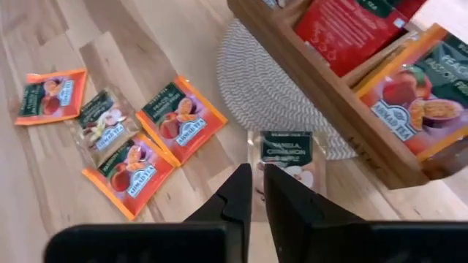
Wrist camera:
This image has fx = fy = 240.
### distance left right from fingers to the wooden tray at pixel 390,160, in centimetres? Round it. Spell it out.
Nine centimetres to the right.

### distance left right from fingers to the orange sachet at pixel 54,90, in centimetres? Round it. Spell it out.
Twenty-two centimetres to the left.

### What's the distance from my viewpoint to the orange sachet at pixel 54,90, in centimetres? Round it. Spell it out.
Twenty-seven centimetres.

